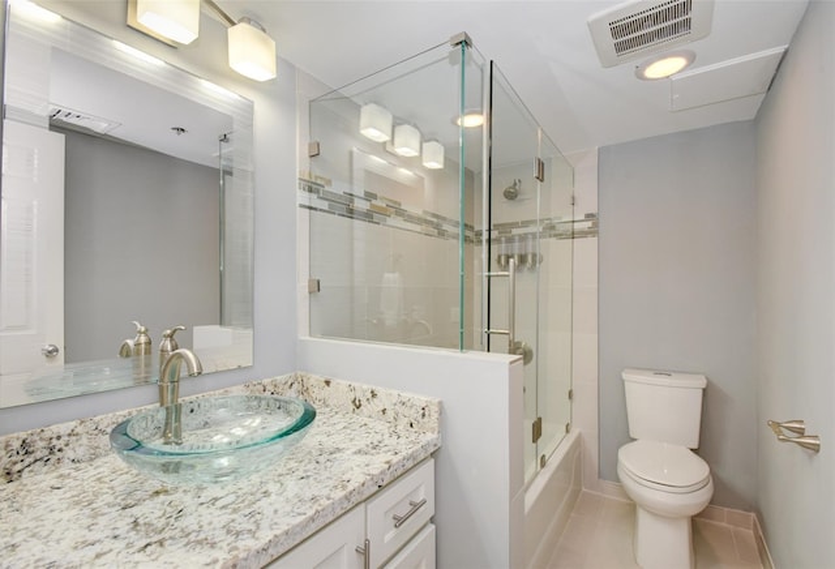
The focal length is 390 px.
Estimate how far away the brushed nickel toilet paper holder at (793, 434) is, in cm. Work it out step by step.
Edge pixels: (767, 422), (820, 440)
Actual span ≈ 17.5 cm
Span in the image = √((820 - 767)² + (440 - 422)²) = 56 px
Distance = focal length × actual span / span in the image = 390 × 17.5 / 56 = 121.9 cm
